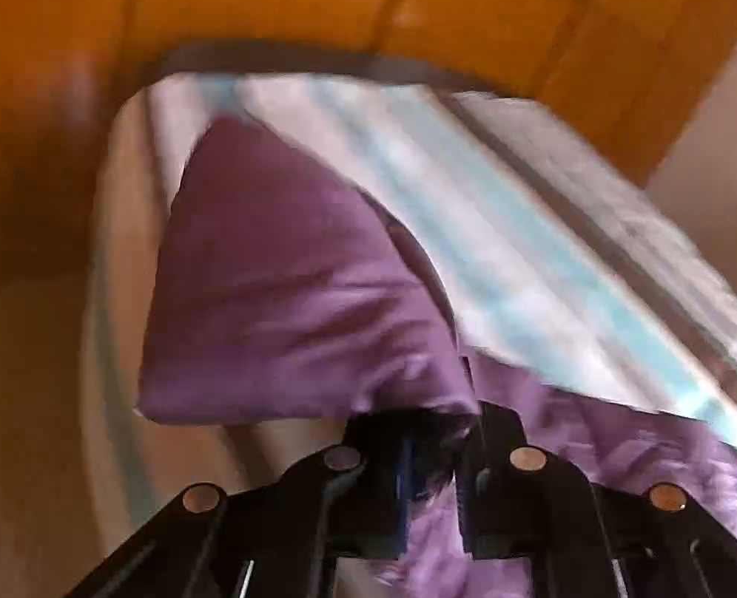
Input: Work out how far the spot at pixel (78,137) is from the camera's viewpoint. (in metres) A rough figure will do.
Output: 0.54 m
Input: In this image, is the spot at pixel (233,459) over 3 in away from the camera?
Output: yep
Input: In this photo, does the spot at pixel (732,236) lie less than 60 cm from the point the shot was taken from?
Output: nope
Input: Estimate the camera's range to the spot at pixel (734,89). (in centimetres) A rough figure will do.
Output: 96 cm
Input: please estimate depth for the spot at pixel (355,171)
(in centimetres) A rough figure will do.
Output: 33 cm
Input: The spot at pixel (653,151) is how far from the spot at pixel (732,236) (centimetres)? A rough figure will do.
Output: 38 cm
